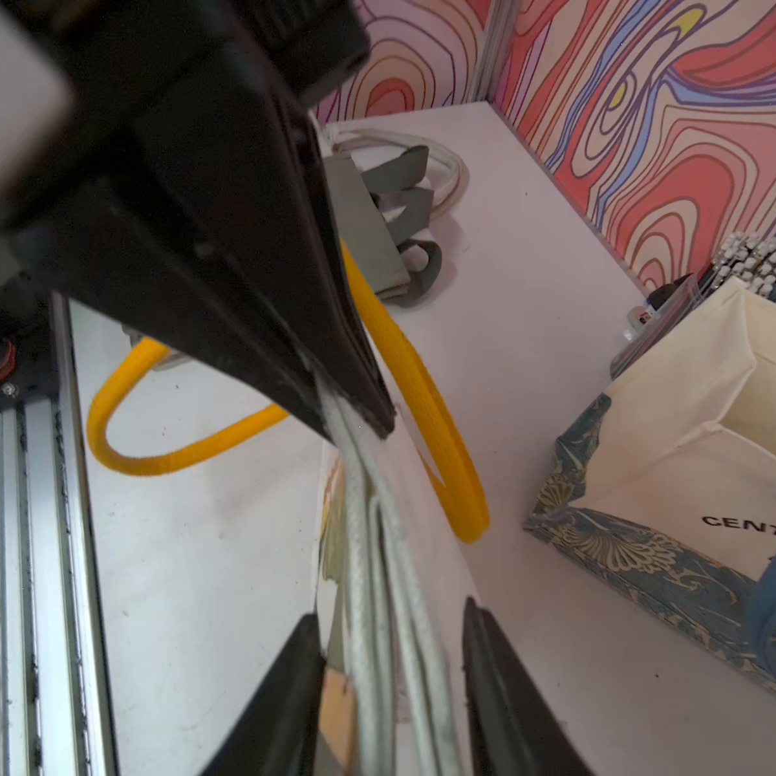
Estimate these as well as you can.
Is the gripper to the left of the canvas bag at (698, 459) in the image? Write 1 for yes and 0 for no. 1
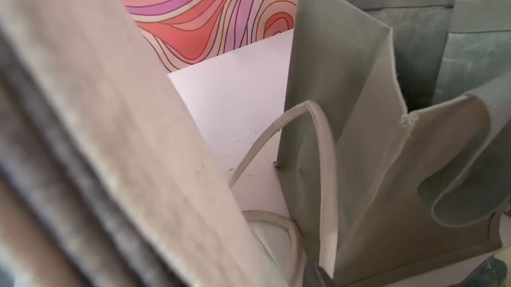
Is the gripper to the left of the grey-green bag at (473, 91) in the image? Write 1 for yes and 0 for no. 1
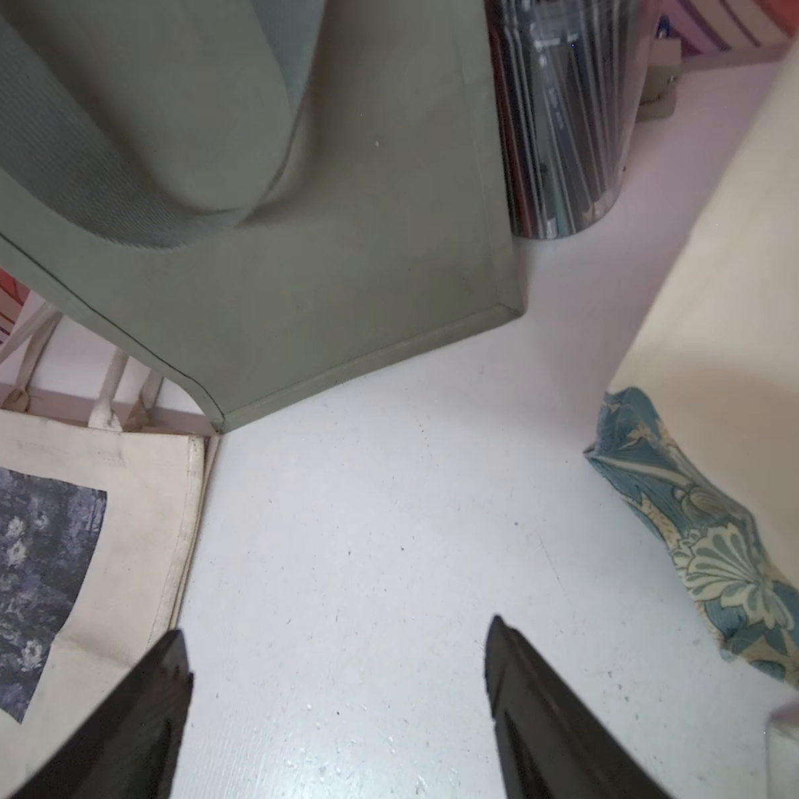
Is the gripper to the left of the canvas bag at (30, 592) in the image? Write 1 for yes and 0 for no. 0
